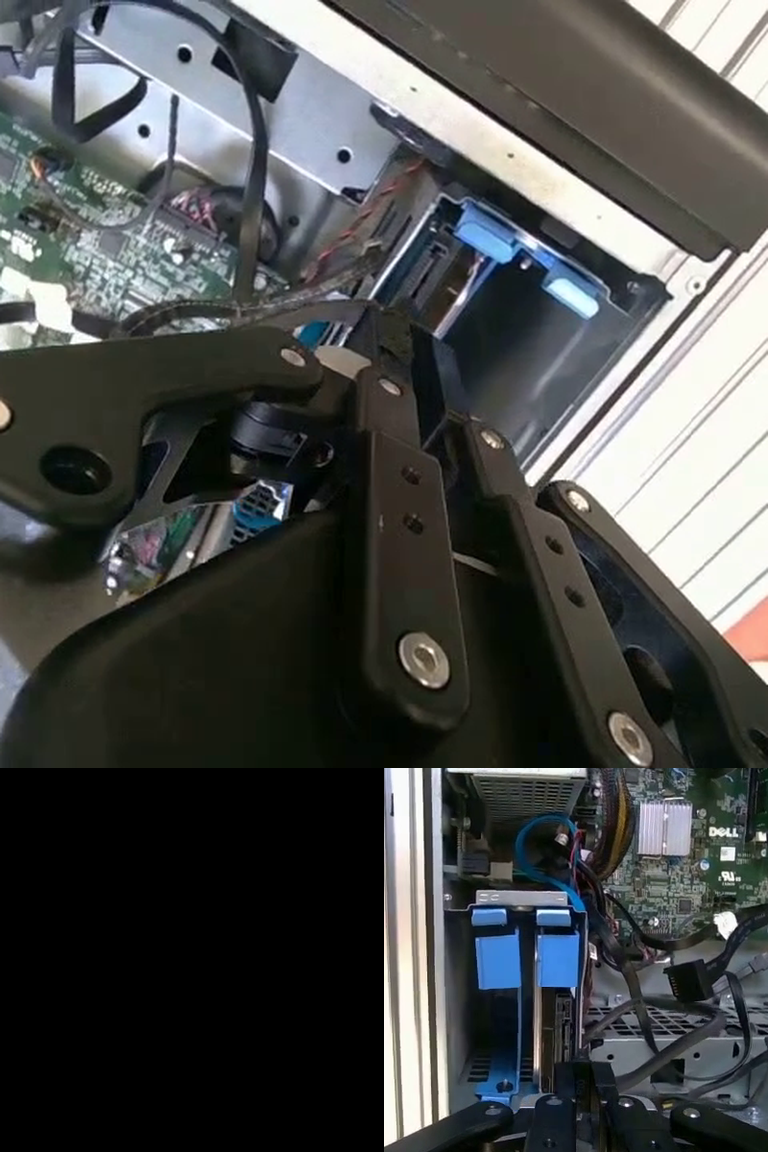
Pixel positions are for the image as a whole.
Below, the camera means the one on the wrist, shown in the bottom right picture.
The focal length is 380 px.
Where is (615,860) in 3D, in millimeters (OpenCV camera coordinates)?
(26, -66, 253)

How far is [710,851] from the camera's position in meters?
0.330

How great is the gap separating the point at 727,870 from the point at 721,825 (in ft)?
0.125

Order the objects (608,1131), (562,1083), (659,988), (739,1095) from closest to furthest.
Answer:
1. (608,1131)
2. (562,1083)
3. (739,1095)
4. (659,988)

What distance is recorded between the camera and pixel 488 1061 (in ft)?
0.887

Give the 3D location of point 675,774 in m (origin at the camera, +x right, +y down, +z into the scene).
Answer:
(0.081, -0.153, 0.316)

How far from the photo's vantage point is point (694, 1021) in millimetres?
306

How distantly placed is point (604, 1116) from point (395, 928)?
282 millimetres

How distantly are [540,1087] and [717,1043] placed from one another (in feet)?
0.440

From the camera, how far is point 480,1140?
0.097 metres

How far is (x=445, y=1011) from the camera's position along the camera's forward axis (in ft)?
0.576

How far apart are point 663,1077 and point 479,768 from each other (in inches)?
8.70

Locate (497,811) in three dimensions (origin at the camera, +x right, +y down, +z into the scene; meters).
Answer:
(-0.047, -0.088, 0.223)

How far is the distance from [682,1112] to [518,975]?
0.106 m

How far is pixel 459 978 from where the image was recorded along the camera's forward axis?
0.220 metres

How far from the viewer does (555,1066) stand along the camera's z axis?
14.8cm

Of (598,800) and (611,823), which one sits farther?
(598,800)

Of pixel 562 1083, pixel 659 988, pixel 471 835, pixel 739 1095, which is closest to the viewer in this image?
pixel 562 1083

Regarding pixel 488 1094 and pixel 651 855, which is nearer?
pixel 488 1094

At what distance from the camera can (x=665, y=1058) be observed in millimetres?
260

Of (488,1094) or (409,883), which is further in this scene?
(409,883)

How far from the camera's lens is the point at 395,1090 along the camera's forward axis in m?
0.346

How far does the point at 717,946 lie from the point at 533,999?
20.5 centimetres
